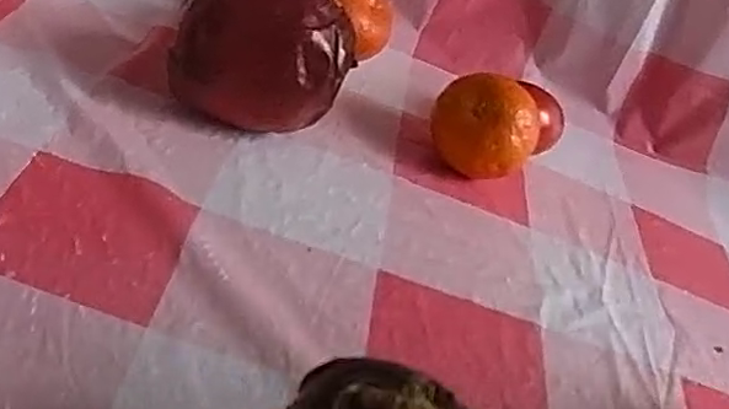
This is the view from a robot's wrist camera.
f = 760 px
From the image, the width of the orange at (484,122) is estimated at 4.1 centimeters.
The estimated depth of the orange at (484,122) from the camera is 26.7 centimeters.
